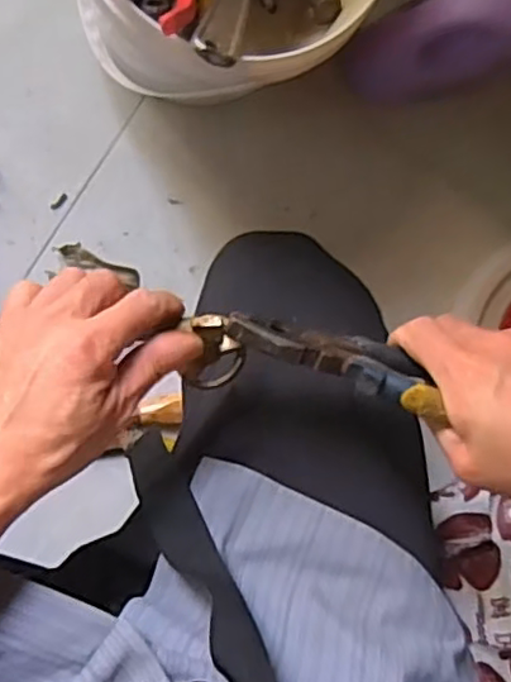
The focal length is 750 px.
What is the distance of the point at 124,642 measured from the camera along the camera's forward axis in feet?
1.252

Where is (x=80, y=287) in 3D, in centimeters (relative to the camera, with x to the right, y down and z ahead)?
(-9.6, -2.9, 40.1)

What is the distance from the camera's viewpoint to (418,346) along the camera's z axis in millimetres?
442

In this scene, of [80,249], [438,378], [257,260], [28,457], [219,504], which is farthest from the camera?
[80,249]

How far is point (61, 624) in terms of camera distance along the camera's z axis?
0.401 m

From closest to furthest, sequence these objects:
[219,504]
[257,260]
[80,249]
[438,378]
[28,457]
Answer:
[28,457]
[438,378]
[219,504]
[257,260]
[80,249]

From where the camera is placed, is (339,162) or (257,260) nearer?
(257,260)

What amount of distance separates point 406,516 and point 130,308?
8.82 inches

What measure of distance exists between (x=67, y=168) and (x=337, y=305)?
0.914ft

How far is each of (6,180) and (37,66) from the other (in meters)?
0.108

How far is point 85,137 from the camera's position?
66.6cm

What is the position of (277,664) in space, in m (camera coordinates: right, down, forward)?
(0.011, 0.171, 0.415)

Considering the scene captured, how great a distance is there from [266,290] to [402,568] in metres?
0.226

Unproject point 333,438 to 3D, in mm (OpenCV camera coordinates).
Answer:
(49, 61, 491)

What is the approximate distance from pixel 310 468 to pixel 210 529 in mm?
74

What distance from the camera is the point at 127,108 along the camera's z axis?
0.674m

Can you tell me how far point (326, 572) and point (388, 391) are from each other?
116 millimetres

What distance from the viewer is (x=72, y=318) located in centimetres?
38.6

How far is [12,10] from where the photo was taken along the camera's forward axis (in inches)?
25.25

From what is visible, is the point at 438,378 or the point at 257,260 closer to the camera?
the point at 438,378

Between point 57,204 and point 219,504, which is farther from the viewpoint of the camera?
point 57,204

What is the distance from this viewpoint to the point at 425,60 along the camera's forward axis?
0.615m

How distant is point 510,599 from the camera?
660 millimetres
